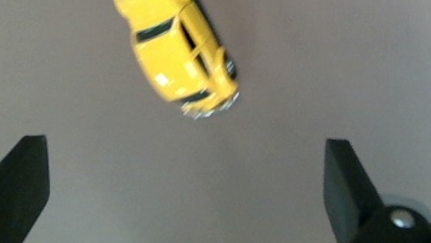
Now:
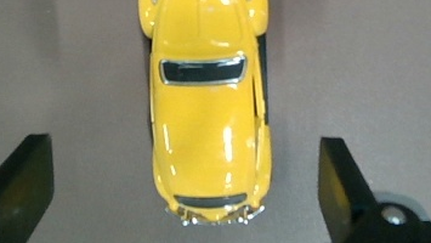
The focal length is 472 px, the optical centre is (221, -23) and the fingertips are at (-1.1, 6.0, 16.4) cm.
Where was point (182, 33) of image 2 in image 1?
[137, 16]
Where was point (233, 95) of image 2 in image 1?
[170, 39]
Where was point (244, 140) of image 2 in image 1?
[187, 62]
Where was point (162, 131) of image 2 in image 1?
[145, 66]
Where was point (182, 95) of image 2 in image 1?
[147, 46]
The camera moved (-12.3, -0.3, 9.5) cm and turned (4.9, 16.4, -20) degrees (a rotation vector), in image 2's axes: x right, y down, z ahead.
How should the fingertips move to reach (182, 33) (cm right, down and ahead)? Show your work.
In image 1: (137, 16)
Lens distortion: small
Without the rotation = (137, 16) rotated by (-4.9, -16.4, 20) degrees = (-30, 3)
Parallax in x = -30 − 182 = -212 px
Pixels from centre = -30 − 221 = -251 px
Depth = (focal length × move right − pixels from centre × move ahead) ÷ parallax = (472 × (-12.3) − (-251) × 9.5) ÷ (-212) = (-5805.6 − (-2384.5)) ÷ (-212) = -3421.1 ÷ (-212) = 16.1 cm
Right of the camera = (x − centre x) × depth ÷ focal length = (182 − 221) × 16.1 ÷ 472 = -1.3 cm
Down from the camera = (y − centre y) × depth ÷ focal length = (33 − (-23)) × 16.1 ÷ 472 = 1.9 cm
From the fingertips = (right, down, depth) − fingertips = (-1.3, 1.9, 16.1) − (-1.1, 6.0, 16.4) = (-0.2, -4.1, -0.3) cm
Between the fingers? no
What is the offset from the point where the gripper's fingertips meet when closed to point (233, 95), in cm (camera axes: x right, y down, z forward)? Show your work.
In image 1: (170, 39)
Lens distortion: small
Without the rotation = (170, 39) rotated by (-4.9, -16.4, 20) degrees = (-2, 39)
Parallax in x = -2 − 233 = -235 px
Pixels from centre = -2 − 221 = -223 px
Depth = (focal length × move right − pixels from centre × move ahead) ÷ parallax = (472 × (-12.3) − (-223) × 9.5) ÷ (-235) = (-5805.6 − (-2118.5)) ÷ (-235) = -3687.1 ÷ (-235) = 15.7 cm
Right of the camera = (x − centre x) × depth ÷ focal length = (233 − 221) × 15.7 ÷ 472 = 0.4 cm
Down from the camera = (y − centre y) × depth ÷ focal length = (95 − (-23)) × 15.7 ÷ 472 = 3.9 cm
From the fingertips = (right, down, depth) − fingertips = (0.4, 3.9, 15.7) − (-1.1, 6.0, 16.4) = (1.5, -2.1, -0.7) cm
Between the fingers? no
